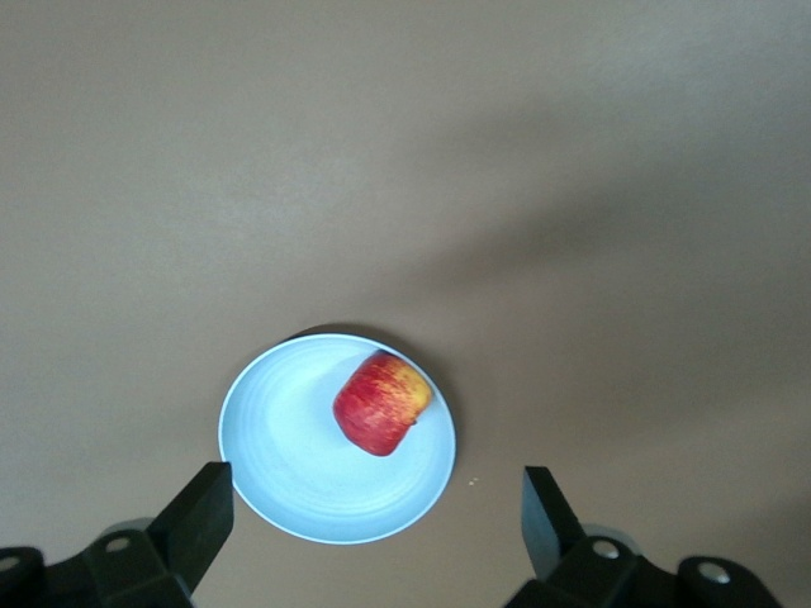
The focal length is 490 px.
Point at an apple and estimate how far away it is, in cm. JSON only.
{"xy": [382, 399], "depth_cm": 34.9}
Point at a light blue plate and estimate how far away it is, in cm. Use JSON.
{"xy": [308, 480], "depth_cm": 43.9}
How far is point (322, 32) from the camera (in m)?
0.347
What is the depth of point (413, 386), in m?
0.361
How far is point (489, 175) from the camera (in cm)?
37.1
